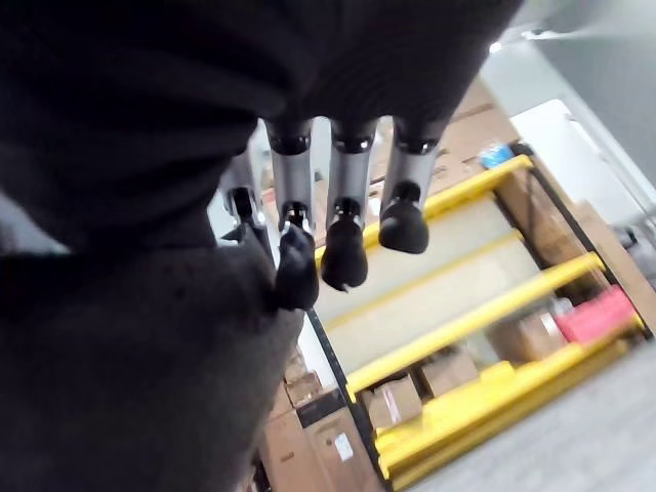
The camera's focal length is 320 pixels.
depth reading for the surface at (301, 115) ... 75 millimeters
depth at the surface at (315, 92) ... 66 millimeters
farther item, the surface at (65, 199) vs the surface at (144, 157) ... The surface at (65, 199)
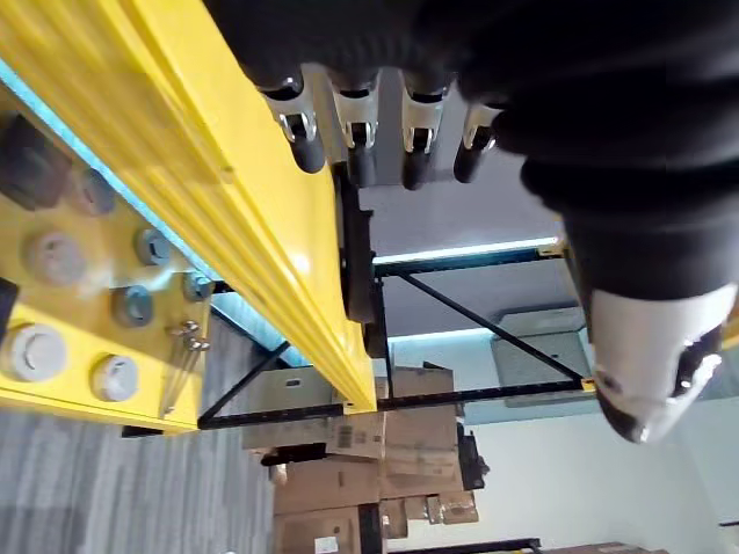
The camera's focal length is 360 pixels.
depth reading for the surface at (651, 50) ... 53 millimeters
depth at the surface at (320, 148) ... 150 millimeters
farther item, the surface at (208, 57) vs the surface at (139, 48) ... The surface at (208, 57)
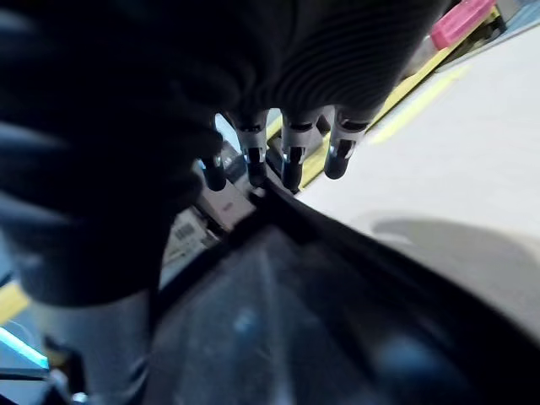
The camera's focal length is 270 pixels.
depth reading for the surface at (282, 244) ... 187 millimeters
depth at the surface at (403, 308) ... 94 millimeters
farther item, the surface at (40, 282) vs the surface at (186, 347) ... The surface at (186, 347)
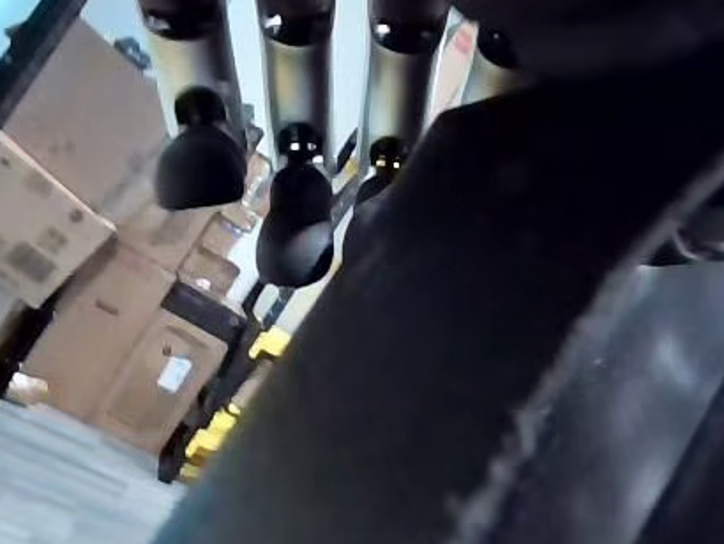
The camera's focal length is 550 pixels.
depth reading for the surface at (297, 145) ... 154 millimeters
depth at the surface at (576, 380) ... 65 millimeters
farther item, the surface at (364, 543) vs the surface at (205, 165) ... The surface at (205, 165)
